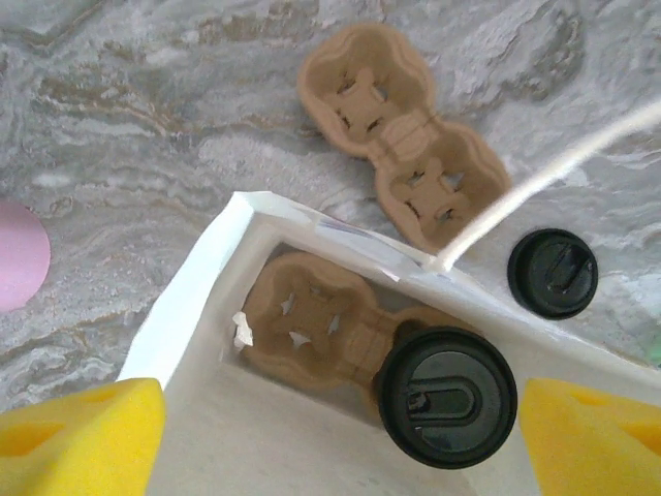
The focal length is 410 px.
(1) In a mirrored, selfie-style preview of this shot, which way from the pulp cup carrier is the lidded coffee cup: left or right?
Solution: left
(2) If a printed copy of the photo were rotated by 180 degrees once, where would the lidded coffee cup be, right or left?
Solution: left
(3) Suppose one were moved onto the camera's line of sight to the other, both keeping their distances. Which of the lidded coffee cup or the pulp cup carrier would do the blocking?
Solution: the lidded coffee cup
(4) In a depth map where nearer surfaces are rendered brighter, which of the lidded coffee cup or the pulp cup carrier would appear darker?
Solution: the pulp cup carrier
